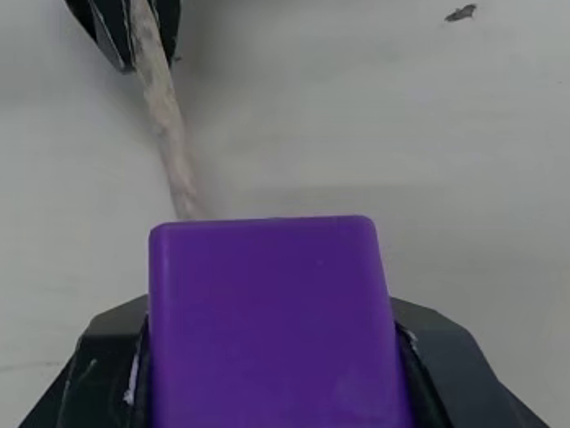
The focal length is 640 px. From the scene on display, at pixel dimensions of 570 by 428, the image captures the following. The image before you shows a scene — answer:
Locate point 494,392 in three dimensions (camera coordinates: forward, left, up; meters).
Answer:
(0.067, -0.021, -0.018)

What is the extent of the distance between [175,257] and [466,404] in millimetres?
37

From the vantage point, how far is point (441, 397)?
0.066 metres

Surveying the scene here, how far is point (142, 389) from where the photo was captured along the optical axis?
6.6 cm

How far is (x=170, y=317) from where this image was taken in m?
0.073

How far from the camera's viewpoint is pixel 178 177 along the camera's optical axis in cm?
11.1

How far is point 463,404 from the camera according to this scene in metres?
0.065

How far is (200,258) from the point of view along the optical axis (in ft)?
0.254

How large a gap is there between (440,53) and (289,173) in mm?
46

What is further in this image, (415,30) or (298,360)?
(415,30)

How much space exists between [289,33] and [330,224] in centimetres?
7.2

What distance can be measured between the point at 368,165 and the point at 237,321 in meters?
0.059

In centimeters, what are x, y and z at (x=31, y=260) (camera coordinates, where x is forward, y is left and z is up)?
(11.1, 4.6, -0.8)

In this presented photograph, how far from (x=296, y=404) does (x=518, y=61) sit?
0.332 feet

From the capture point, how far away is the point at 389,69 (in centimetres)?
13.8

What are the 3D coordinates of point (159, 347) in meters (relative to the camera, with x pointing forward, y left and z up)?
(0.071, 0.014, -0.015)

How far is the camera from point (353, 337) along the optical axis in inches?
2.88

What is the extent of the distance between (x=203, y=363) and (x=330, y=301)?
1.7 cm

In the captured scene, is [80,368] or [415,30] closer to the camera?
[80,368]

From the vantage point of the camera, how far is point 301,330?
73 millimetres
